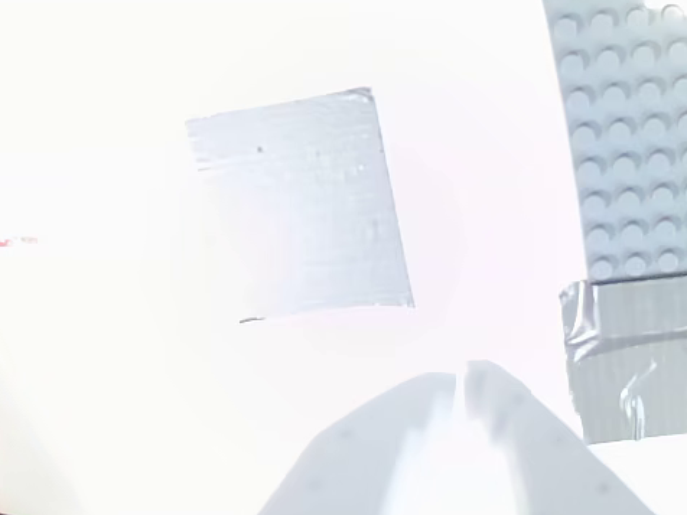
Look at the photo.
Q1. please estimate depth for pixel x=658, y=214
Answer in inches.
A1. About 6.8 in.

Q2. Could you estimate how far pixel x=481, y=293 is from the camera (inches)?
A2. About 7.7 in.

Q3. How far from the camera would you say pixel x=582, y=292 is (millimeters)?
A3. About 187 mm.

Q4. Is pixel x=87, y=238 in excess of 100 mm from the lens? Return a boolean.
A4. True

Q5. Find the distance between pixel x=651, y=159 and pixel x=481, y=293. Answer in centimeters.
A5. About 5.5 cm.

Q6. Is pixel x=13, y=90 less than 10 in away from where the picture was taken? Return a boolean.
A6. True

